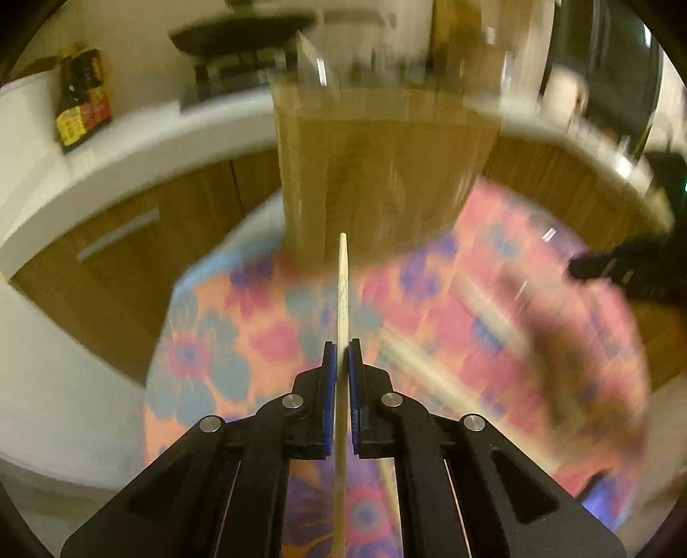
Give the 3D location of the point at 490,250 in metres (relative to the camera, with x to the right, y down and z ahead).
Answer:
(0.169, -0.040, 0.269)

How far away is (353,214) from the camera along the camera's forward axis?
7.33 inches

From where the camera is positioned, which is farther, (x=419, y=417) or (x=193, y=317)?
(x=193, y=317)

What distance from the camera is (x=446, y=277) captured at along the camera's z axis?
0.785 feet

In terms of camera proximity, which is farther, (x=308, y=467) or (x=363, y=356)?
(x=363, y=356)

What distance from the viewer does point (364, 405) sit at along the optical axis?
78 mm

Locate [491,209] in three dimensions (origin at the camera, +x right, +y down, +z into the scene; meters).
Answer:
(0.210, -0.108, 0.321)

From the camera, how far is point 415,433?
2.45 inches

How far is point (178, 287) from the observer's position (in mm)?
207

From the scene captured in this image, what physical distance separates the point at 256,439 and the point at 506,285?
0.27 meters

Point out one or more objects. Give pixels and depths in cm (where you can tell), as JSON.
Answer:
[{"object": "white counter", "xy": [129, 141]}, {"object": "pale wooden chopstick", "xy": [342, 283]}, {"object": "sauce bottle pack", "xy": [81, 99]}, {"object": "floral tablecloth", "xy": [257, 326], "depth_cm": 19.4}, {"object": "black pan", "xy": [240, 34]}, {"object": "wooden utensil box", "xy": [378, 171], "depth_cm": 16.1}]

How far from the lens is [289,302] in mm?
210

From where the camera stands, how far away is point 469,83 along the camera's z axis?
2.144 feet

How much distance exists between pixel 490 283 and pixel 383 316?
0.412 ft

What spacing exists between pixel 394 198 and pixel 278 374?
15.3 centimetres

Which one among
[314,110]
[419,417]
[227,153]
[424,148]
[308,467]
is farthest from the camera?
[227,153]

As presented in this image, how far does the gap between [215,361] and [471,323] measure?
8.28 inches

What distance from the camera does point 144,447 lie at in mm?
122
